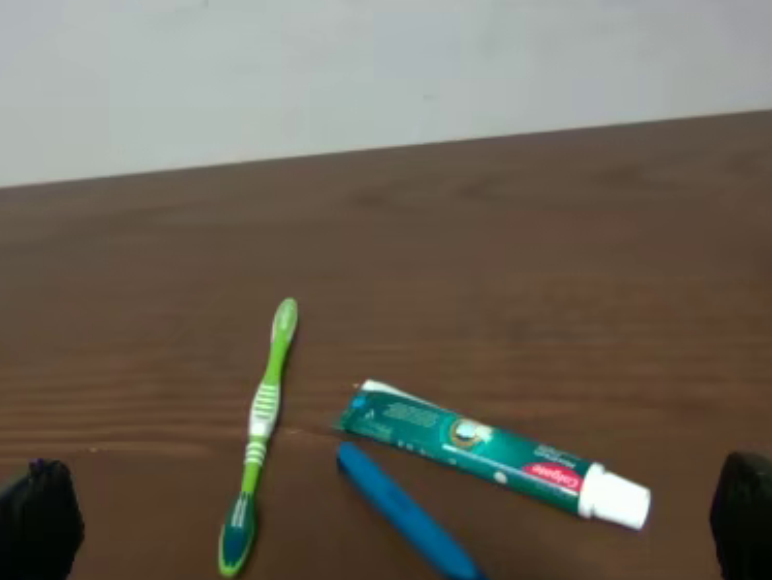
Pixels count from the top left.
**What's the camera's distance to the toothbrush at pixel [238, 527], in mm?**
about 274 millimeters

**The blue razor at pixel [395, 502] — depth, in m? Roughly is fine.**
about 0.27 meters

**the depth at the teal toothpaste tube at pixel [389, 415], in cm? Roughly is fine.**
about 32 centimeters

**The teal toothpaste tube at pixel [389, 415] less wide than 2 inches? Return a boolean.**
true

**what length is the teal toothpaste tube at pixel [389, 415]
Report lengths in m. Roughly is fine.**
about 0.14 meters

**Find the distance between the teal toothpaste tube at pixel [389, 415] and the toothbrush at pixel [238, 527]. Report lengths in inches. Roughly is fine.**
about 3 inches

